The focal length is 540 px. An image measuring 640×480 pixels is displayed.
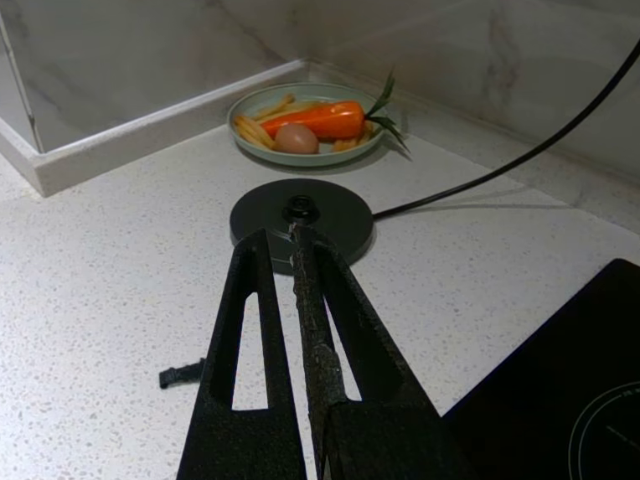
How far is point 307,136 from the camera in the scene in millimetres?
612

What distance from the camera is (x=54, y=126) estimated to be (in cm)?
54.9

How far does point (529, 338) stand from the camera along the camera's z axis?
434 mm

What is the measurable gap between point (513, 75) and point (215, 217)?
33.6 centimetres

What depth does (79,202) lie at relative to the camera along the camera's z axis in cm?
55.7

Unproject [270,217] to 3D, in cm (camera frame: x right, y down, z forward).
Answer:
(-5.0, -2.2, 52.8)

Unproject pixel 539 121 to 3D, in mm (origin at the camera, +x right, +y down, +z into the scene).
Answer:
(220, -120, 587)

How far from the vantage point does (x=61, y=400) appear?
36.5 cm

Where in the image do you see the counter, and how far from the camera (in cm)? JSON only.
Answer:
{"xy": [43, 291], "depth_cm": 45.0}

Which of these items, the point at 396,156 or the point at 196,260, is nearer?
the point at 196,260

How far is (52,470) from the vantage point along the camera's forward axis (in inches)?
12.67

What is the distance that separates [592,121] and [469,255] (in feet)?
0.59

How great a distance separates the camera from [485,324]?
445 millimetres

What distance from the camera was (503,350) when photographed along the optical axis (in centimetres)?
42.5

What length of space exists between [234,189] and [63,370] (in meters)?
0.27

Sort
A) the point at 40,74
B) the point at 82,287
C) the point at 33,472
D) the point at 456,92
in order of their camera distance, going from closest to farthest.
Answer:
the point at 33,472
the point at 82,287
the point at 40,74
the point at 456,92

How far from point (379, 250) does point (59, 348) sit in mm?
291

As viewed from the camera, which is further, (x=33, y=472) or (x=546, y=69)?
(x=546, y=69)
